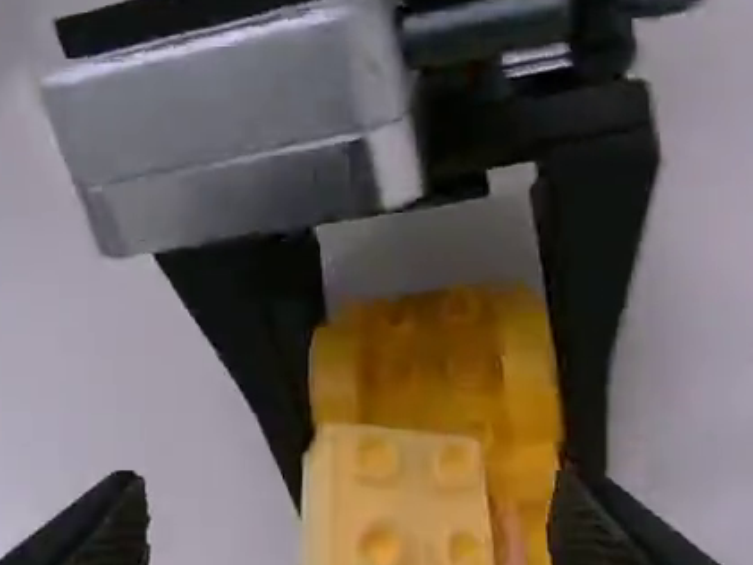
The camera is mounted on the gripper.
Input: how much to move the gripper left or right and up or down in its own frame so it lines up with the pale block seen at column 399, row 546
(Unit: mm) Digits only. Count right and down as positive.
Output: [8, 28]
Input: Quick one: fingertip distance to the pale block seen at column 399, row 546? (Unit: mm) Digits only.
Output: 34
